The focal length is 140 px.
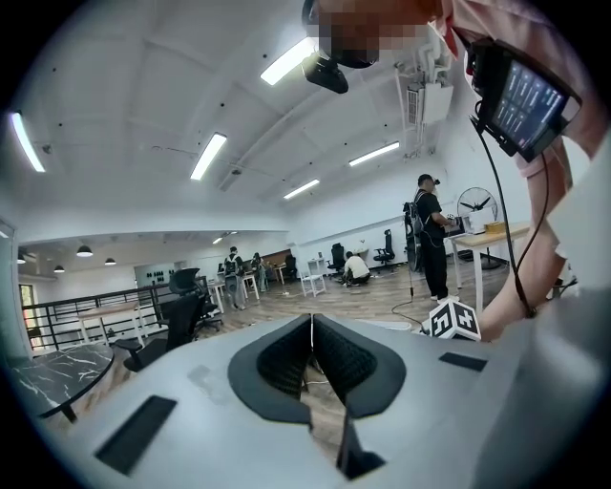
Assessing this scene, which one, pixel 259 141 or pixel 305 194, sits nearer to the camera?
pixel 259 141

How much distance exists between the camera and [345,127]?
2.465m

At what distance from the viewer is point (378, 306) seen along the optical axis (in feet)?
6.134

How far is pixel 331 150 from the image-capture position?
3.130 metres

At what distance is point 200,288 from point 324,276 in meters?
4.484

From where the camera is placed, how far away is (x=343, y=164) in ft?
12.212

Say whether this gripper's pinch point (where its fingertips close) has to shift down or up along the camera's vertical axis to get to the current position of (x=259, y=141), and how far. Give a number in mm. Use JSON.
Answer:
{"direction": "up", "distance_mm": 2103}

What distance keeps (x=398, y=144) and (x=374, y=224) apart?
2.330m

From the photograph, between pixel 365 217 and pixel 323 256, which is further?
pixel 323 256

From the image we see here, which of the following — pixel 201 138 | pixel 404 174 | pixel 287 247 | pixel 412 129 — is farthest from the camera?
pixel 287 247

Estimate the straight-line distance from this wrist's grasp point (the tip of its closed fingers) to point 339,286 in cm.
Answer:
364.1

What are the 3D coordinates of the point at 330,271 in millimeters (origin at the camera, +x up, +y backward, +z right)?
(-925, -4924, 747)

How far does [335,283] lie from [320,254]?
152.8cm

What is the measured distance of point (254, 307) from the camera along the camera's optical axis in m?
3.124

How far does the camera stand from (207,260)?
4.658m

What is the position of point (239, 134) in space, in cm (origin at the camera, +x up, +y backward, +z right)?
(213.8, -221.1, -134.8)

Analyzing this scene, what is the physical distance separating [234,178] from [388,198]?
4.248 m

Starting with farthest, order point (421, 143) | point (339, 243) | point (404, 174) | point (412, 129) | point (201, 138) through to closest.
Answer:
point (339, 243), point (404, 174), point (421, 143), point (412, 129), point (201, 138)

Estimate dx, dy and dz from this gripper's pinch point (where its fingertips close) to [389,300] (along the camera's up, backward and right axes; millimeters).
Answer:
(-780, -1826, 1191)

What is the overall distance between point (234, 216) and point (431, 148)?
5922 mm

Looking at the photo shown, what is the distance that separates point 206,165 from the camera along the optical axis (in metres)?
1.875

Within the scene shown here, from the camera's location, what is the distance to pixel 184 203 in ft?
8.959

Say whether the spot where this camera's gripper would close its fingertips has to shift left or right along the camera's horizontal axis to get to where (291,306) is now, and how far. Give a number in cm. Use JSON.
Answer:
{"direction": "left", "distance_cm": 36.5}

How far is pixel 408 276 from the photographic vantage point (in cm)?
272.5

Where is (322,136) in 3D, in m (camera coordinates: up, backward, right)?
(2.338, -2.655, 0.276)

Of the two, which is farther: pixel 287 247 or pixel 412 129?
pixel 287 247

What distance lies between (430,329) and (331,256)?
4850 millimetres
